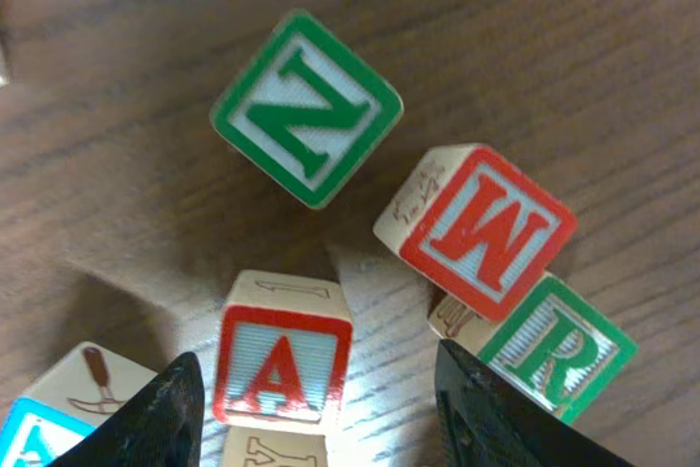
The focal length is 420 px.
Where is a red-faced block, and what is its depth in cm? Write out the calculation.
Position in the image: (288, 318)
Edge pixels: (221, 345), (347, 360)
Apparent size = √((347 - 221)² + (360 - 345)²) = 127 px
Real size ≈ 2.8 cm
Distance from the camera = focal length · real size / apparent size = 420 · 2.8 / 127 = 9.3 cm
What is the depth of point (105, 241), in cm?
11.9
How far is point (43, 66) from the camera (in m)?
0.112
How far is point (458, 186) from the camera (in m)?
0.089
